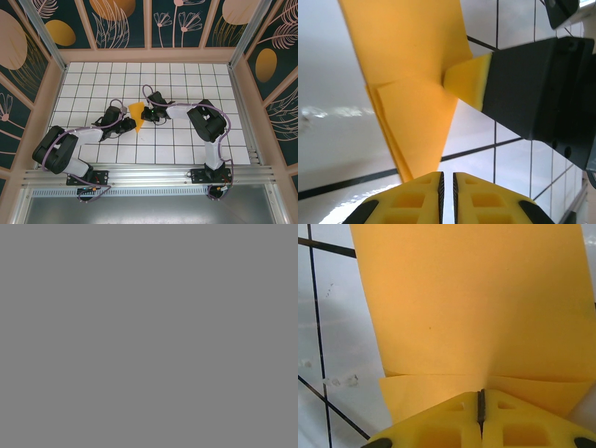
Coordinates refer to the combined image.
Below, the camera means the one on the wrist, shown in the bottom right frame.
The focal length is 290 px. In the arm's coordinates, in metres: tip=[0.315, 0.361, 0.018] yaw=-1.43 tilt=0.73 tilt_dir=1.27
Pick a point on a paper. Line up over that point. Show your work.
Paper: at (468, 268)
Where the gripper would land: (490, 401)
Offset right in the image ≈ -0.005 m
Offset up in the image ≈ 0.044 m
Image right, in the arm's axes = (cos(yaw), sin(yaw)) = (cos(-1.43), sin(-1.43)) = (0.140, -0.990)
Image up, in the arm's axes = (-sin(yaw), cos(yaw)) = (0.990, 0.140)
Move = offset right × image right + offset up × image up = -0.005 × (0.140, -0.990) + 0.044 × (0.990, 0.140) = (0.043, 0.011) m
New position = tip + move = (0.315, 0.361) + (0.043, 0.011) = (0.358, 0.372) m
Distance to move = √(0.043² + 0.011²) = 0.044 m
Already lined up (within 0.02 m)? 0.044 ≥ 0.02, so no
